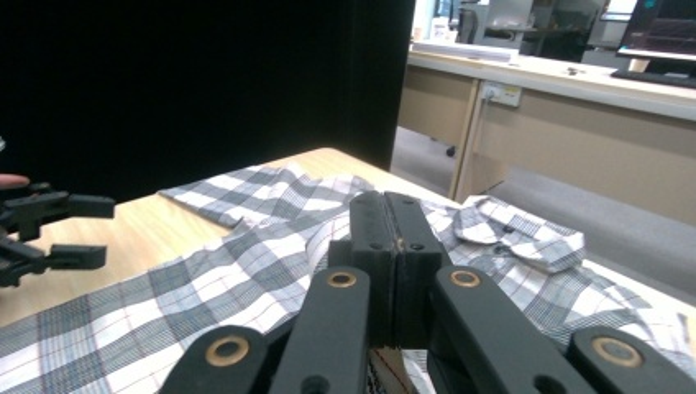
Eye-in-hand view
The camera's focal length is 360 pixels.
Prompt: Depth of the monitor near (663,32) from the viewer?
Response: 1.44 meters or so.

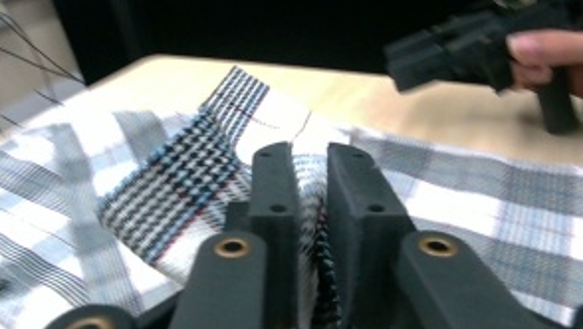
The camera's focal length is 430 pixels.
Prompt: Depth of the surface at (534,98) from the viewer?
Response: 0.41 meters or so.

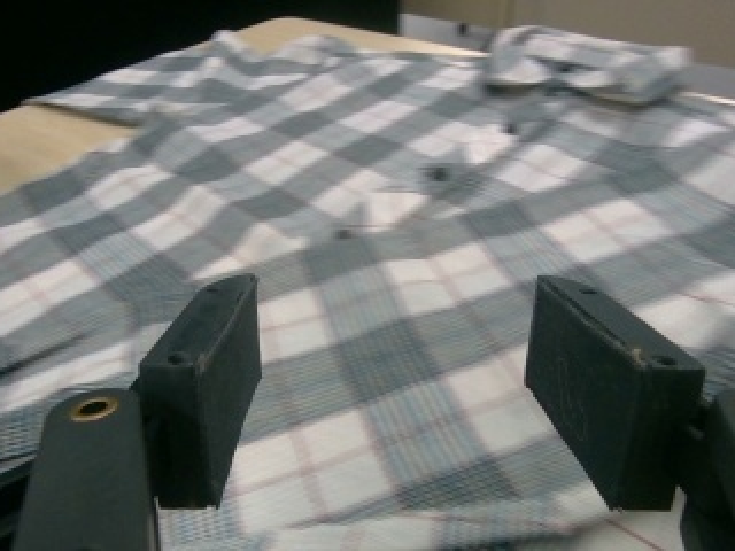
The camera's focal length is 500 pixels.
Prompt: Depth of the cloth near (400,334) from the viewer?
Response: 0.23 meters or so.

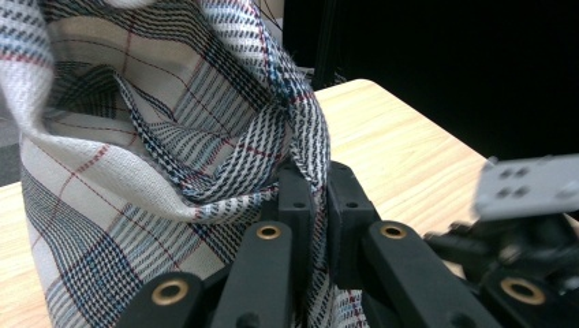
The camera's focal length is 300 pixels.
Prompt: Depth of the checked cloth near (137,137) from the viewer?
Response: 0.14 meters or so.

